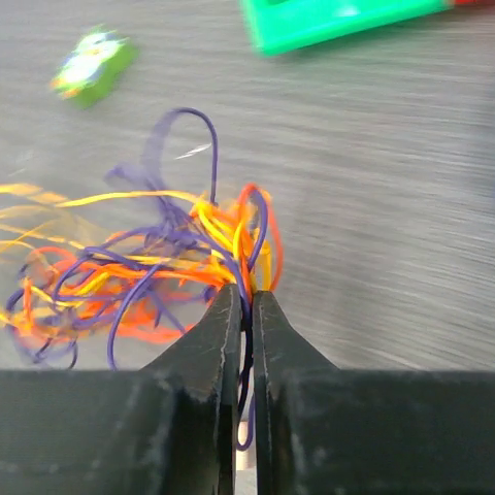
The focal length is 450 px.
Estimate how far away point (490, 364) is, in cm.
22.1
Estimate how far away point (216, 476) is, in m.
0.06
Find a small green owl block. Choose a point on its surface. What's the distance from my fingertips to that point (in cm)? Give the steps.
Where the fingertips would meet: at (247, 299), depth ≈ 14.9 cm
Small green owl block: at (100, 59), depth ≈ 38.6 cm
Forward = object depth − fingertip depth = 38.6 − 14.9 = 23.7 cm
Right of the fingertips ≈ -13.3 cm
Down from the fingertips ≈ -18.2 cm
Total distance = √(forward² + right² + down²) = √(23.7² + (-13.3)² + (-18.2)²) = 32.7 cm
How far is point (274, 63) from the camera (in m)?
0.34
